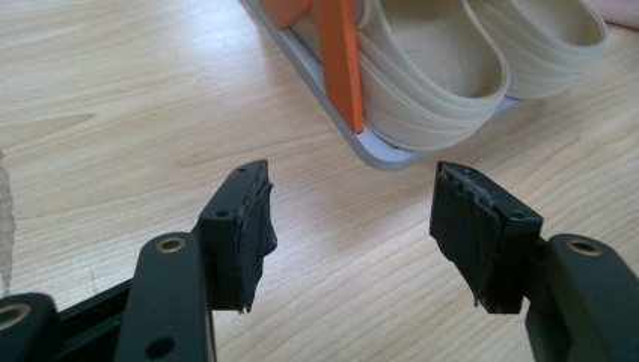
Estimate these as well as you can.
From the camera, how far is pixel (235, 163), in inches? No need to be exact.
The camera is 8 in from pixel (235, 163).
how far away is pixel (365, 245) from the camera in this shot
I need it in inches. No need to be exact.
Estimated at 8 in.
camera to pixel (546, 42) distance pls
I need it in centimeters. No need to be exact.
Somewhere near 23 cm.
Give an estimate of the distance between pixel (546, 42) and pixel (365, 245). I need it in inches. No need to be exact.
About 7 in, straight-line.
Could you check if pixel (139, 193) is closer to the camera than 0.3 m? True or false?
true
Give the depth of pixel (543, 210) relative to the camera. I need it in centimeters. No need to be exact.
I'd estimate 23 cm.
